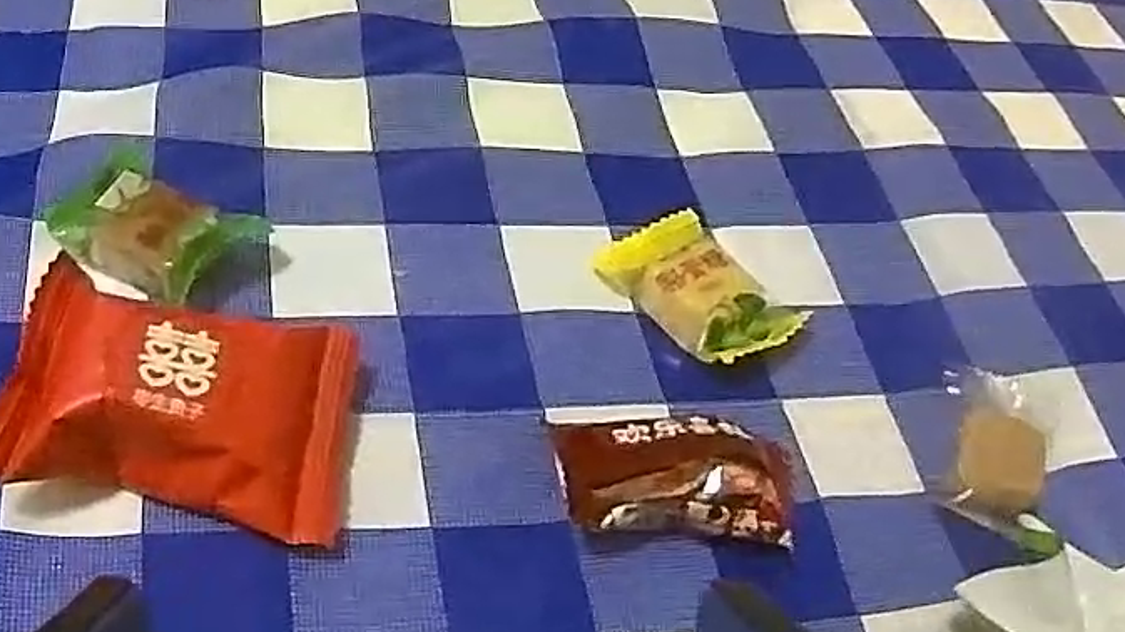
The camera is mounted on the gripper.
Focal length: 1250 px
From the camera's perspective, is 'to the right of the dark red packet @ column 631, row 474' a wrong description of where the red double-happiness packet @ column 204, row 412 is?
yes
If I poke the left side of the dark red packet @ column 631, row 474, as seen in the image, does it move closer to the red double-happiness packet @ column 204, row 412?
no
